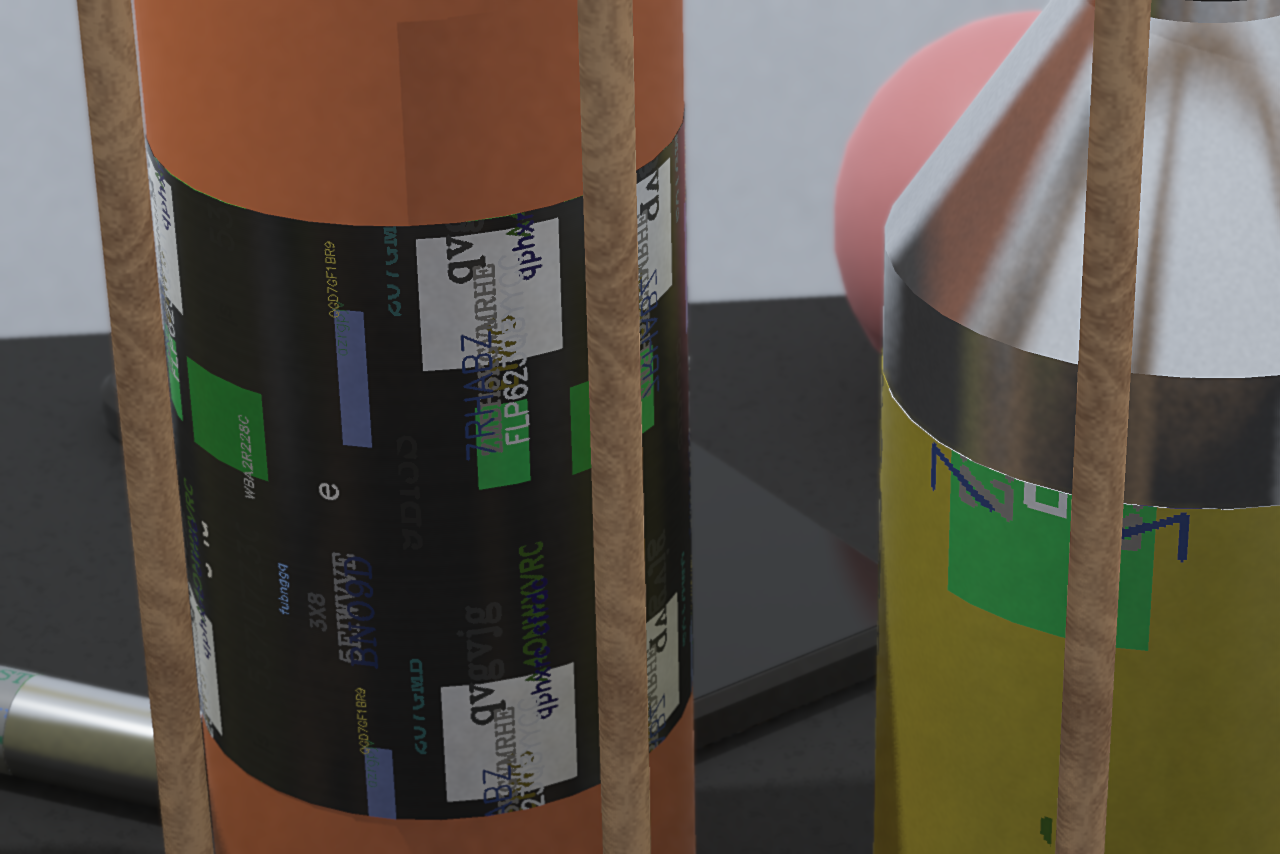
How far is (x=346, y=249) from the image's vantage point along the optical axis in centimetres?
35.9

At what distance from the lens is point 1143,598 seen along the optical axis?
1.170 feet

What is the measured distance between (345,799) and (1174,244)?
0.385 feet

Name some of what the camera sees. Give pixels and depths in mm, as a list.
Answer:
- battery [78,737]: 461 mm

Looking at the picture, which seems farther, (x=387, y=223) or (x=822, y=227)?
(x=822, y=227)

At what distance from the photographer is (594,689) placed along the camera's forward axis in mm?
392

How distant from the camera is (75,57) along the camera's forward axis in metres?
0.852

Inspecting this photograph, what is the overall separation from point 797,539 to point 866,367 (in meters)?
0.072

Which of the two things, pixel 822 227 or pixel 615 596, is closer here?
pixel 615 596

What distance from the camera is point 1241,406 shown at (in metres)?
0.345

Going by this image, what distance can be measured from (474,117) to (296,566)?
59 millimetres

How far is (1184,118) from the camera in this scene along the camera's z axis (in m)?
0.346

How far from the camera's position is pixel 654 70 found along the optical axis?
1.202ft

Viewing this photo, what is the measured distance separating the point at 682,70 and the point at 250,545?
0.071 m

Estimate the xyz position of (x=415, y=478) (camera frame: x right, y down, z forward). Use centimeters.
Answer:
(-2.4, 0.6, 37.1)

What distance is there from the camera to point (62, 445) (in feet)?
1.825

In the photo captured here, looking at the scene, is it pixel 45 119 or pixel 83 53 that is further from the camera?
pixel 45 119

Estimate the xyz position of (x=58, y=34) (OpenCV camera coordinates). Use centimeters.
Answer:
(-14.4, -9.7, 84.9)
